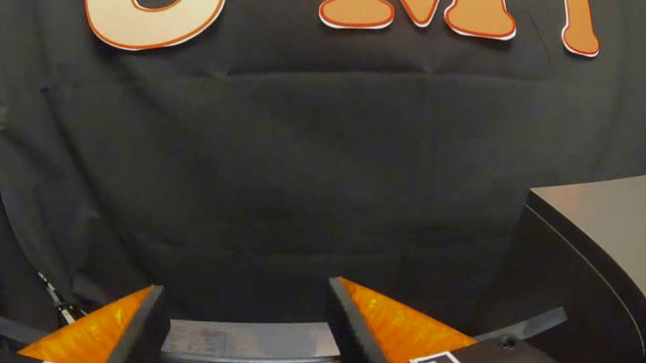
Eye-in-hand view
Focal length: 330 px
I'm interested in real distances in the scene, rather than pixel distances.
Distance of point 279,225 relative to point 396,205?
24.1 cm
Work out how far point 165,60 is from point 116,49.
11.2 cm
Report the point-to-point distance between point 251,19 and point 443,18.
33.8 cm
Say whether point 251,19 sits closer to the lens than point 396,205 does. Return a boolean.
True
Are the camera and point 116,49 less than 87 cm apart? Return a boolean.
True
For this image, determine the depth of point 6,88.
44.1 cm
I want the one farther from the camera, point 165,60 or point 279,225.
Point 279,225
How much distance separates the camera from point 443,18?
50.5 cm
